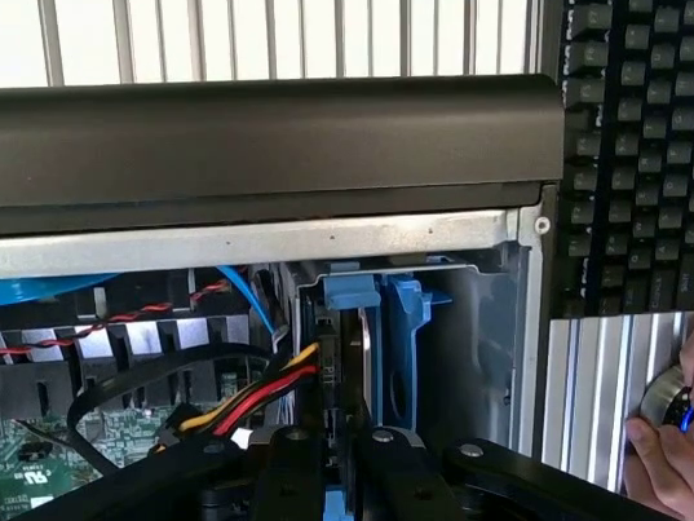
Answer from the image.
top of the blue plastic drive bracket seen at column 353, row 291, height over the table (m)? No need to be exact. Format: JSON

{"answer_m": 0.17}

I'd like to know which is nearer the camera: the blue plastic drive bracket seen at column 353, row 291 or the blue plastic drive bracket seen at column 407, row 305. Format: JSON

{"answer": "blue plastic drive bracket seen at column 353, row 291"}

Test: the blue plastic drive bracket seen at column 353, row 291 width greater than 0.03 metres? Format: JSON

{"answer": false}

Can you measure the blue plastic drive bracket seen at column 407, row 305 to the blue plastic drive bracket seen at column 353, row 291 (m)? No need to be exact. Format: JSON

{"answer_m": 0.04}

